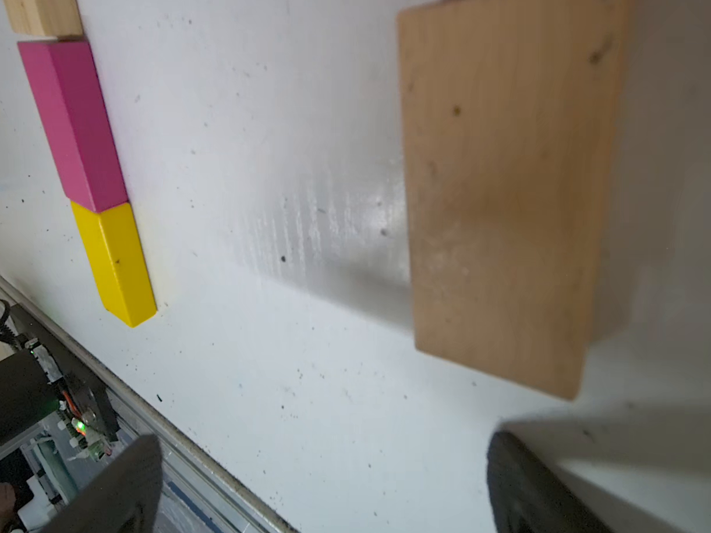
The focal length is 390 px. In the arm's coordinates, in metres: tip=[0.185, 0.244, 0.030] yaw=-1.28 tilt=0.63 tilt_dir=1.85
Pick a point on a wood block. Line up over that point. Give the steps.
Wood block: pixel (502, 177)
Where the gripper would land: (370, 396)
Error right in the picture: about 0.026 m
Error up in the picture: about 0.069 m
Picture right, in the arm's axes = (cos(yaw), sin(yaw)) = (cos(-1.28), sin(-1.28)) = (0.287, -0.958)
Picture up, in the arm's axes = (-sin(yaw), cos(yaw)) = (0.958, 0.287)
Move = error right * picture right + error up * picture up = 0.026 * (0.287, -0.958) + 0.069 * (0.958, 0.287) = (0.074, -0.005) m
Target = tip + move = (0.185, 0.244) + (0.074, -0.005) = (0.259, 0.239) m
Distance to move = sqrt(0.074^2 + (-0.005)^2) = 0.074 m
Lined up before the move (within 0.02 m)? 0.074 >= 0.02, so no
